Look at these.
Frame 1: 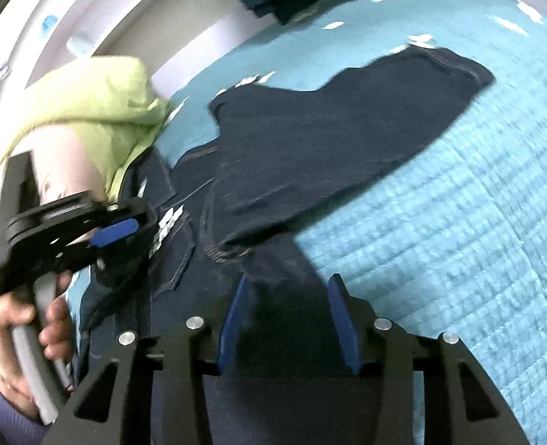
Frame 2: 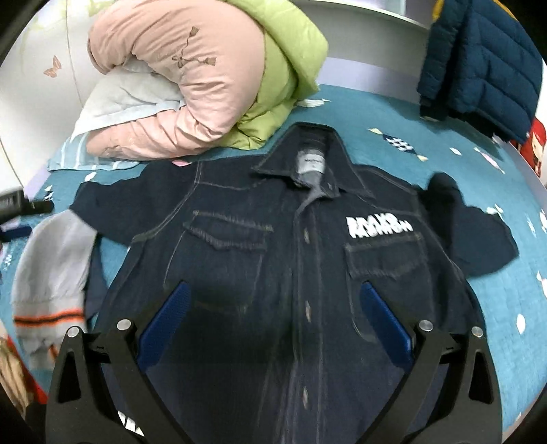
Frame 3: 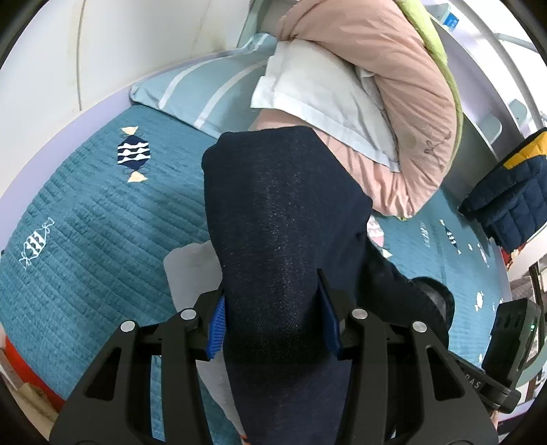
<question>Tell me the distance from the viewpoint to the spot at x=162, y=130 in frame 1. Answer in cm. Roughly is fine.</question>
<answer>59</answer>
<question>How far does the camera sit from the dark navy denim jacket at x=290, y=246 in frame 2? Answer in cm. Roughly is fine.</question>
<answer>27</answer>
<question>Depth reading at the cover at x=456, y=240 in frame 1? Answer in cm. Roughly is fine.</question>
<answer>11</answer>
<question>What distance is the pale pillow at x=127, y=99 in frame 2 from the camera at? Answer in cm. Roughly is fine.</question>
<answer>32</answer>
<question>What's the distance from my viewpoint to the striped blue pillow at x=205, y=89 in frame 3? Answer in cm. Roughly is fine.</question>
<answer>38</answer>
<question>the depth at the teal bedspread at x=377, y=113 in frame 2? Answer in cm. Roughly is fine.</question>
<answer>57</answer>
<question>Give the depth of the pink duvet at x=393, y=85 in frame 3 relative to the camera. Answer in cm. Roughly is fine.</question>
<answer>29</answer>
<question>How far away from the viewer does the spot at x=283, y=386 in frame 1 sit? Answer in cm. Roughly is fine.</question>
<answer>12</answer>
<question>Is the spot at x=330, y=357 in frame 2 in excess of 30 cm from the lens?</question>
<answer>No.</answer>
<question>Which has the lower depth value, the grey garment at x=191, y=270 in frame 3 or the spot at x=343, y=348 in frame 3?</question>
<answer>spot at x=343, y=348 in frame 3</answer>
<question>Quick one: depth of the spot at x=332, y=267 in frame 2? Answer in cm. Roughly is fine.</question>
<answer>25</answer>
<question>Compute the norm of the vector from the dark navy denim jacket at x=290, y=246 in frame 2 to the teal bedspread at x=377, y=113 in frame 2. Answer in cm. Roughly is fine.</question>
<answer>59</answer>
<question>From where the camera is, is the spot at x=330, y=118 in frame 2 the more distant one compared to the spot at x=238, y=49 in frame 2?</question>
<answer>Yes.</answer>
